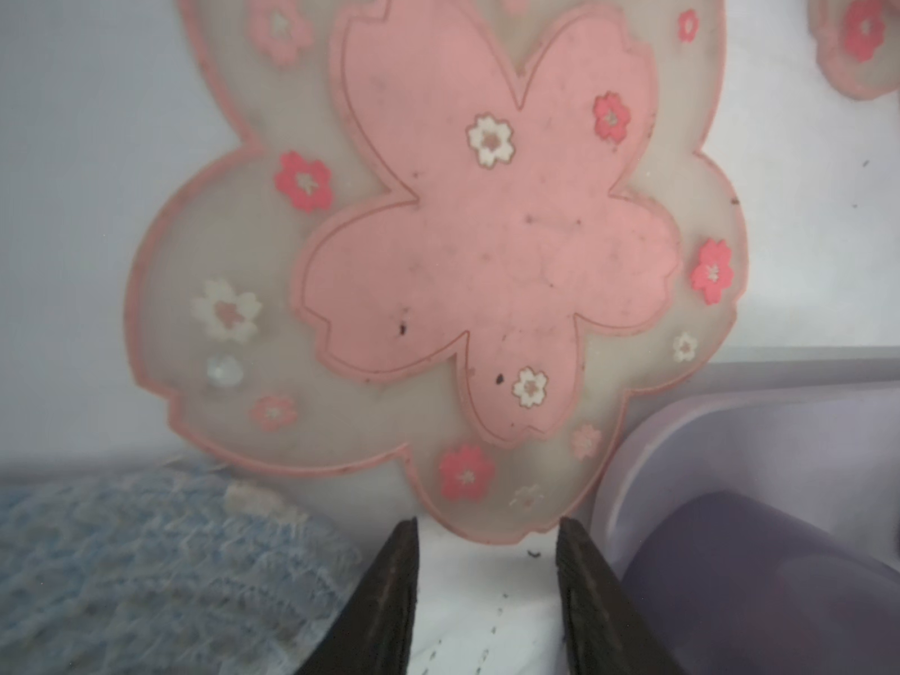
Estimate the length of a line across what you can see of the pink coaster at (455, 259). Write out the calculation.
Actual span ≈ 15.5 cm
Opposite edges: (132, 271), (746, 271)
Span in pixels = 746 − 132 = 614 px
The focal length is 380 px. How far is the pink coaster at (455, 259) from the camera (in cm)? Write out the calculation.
Depth = focal length × actual span / span in pixels = 380 × 15.5 / 614 = 9.6 cm
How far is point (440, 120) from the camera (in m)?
0.080
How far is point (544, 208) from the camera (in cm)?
9.2
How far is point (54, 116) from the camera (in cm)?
5.9
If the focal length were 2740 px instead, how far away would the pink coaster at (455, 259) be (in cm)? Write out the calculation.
Depth = focal length × actual span / span in pixels = 2740 × 15.5 / 614 = 69.2 cm
